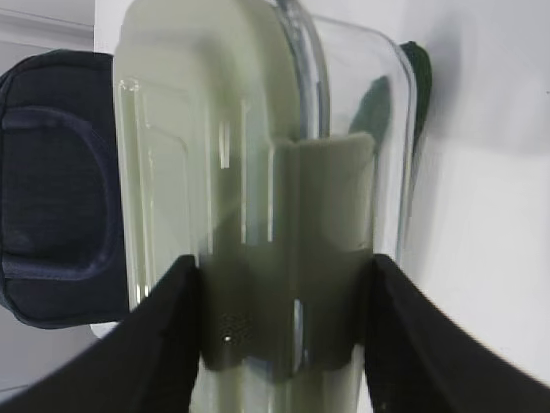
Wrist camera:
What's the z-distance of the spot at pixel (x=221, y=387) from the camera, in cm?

10.9cm

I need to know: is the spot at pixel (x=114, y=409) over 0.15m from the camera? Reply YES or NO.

NO

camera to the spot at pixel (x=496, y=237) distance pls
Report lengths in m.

0.247m

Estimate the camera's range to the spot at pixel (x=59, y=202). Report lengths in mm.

381mm

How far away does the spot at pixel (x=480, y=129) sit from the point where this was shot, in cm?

25.3cm

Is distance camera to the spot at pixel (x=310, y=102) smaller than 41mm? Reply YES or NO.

NO

